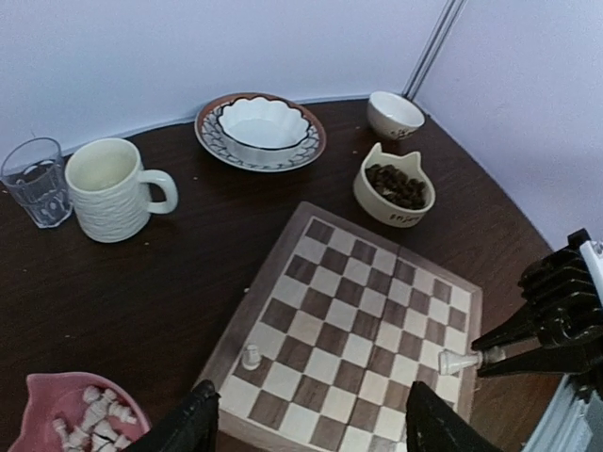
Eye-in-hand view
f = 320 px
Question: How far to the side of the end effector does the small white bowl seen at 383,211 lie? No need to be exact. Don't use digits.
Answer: one hundred one millimetres right

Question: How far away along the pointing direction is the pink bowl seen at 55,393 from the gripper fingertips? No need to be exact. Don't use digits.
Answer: fifty-seven millimetres

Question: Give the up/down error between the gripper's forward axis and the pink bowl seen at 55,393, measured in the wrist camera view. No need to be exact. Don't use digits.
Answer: one hundred twenty-eight millimetres down

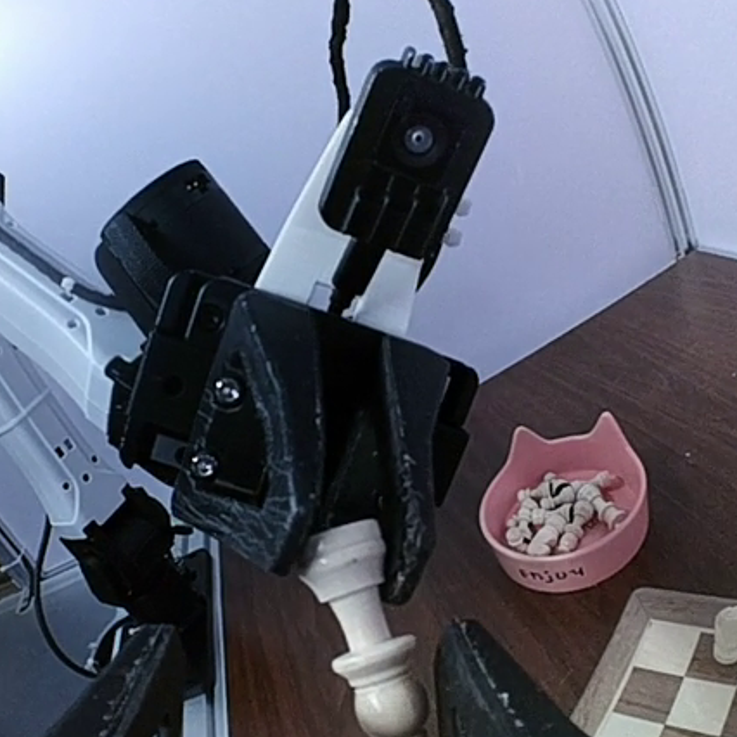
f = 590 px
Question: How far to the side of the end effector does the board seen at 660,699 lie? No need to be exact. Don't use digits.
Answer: one hundred eighty-three millimetres right

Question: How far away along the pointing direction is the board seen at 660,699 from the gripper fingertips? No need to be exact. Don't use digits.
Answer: sixty-nine millimetres

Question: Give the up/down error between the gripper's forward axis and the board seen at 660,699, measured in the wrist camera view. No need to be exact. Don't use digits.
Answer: one hundred seventy-three millimetres down

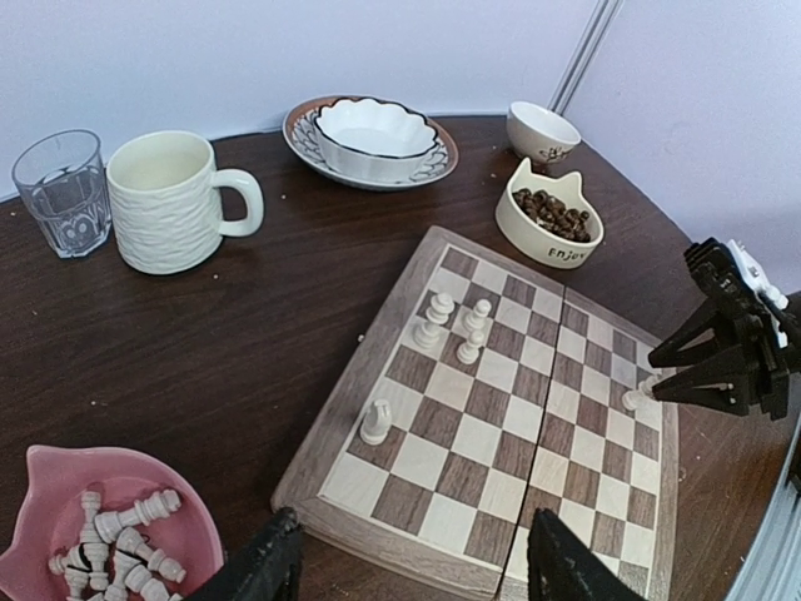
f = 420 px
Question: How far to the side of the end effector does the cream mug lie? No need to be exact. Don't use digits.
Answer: one hundred ninety-one millimetres left

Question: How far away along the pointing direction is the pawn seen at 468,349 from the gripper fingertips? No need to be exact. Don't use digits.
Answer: two hundred five millimetres

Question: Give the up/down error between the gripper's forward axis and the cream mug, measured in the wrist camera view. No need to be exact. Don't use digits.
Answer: forty-four millimetres up

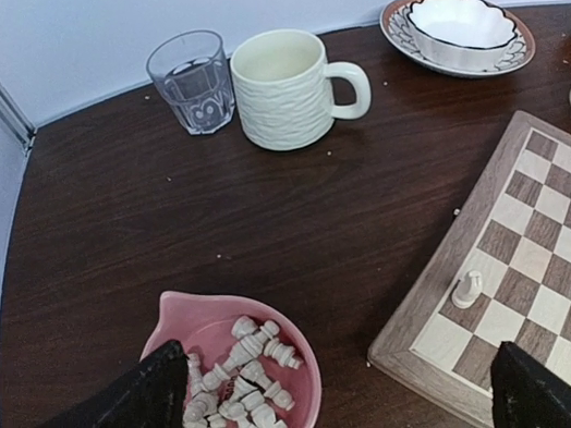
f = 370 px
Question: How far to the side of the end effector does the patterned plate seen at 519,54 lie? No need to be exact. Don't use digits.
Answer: two hundred twenty-seven millimetres right

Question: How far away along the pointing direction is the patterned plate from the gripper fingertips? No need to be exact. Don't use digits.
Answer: three hundred seventy-seven millimetres

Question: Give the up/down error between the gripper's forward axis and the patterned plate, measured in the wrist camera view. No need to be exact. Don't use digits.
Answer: fifty-nine millimetres up

